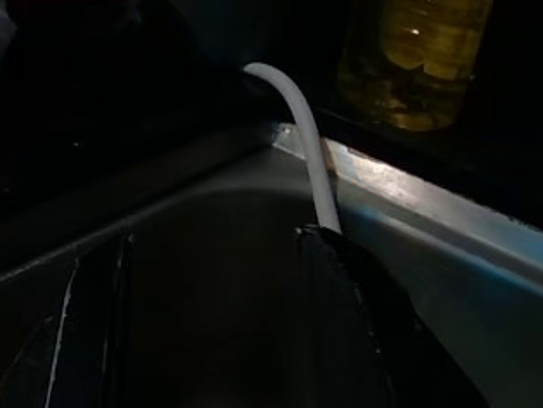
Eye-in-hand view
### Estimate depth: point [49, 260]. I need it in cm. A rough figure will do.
34 cm, roughly.

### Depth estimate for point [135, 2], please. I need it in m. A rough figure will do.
About 0.38 m.

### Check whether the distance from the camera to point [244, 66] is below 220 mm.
no

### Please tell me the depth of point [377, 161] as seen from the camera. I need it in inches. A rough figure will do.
It's 17 in away.

